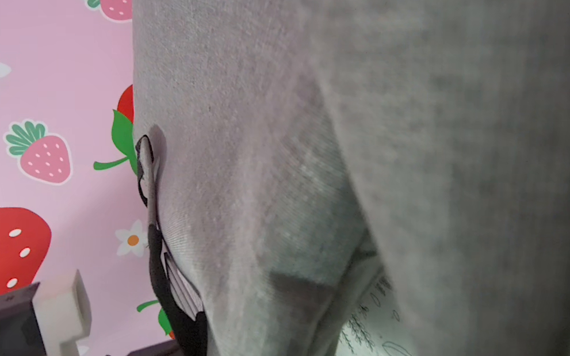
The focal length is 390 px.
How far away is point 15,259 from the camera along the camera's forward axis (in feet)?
1.861

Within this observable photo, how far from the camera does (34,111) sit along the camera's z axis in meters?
0.531

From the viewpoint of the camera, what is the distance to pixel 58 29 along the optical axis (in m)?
0.521

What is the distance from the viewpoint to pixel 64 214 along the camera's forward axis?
58.7 cm

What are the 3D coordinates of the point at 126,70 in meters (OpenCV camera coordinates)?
(-0.243, -0.154, 0.580)

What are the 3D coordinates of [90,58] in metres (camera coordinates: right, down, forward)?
(-0.284, -0.163, 0.550)

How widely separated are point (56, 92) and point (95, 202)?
16.7cm

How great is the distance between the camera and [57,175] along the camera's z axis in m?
0.567

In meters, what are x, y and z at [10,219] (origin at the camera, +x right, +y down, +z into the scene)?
(-0.402, 0.057, 0.551)

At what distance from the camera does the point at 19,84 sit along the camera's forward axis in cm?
51.4

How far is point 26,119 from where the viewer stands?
528 mm

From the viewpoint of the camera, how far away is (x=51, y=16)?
513 millimetres

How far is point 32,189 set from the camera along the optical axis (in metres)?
0.555
